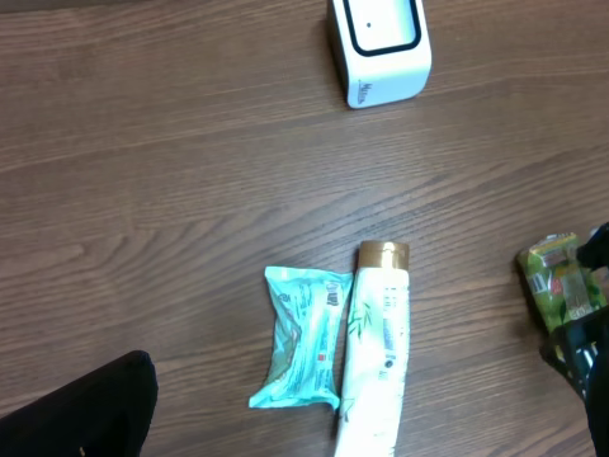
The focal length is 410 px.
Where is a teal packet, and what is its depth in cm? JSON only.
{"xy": [307, 291], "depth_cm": 38.1}
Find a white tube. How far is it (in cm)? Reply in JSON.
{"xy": [378, 312], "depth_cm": 36.9}
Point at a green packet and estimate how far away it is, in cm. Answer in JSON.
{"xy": [563, 286], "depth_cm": 40.9}
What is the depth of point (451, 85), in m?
0.480
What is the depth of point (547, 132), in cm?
48.7
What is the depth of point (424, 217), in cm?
44.3
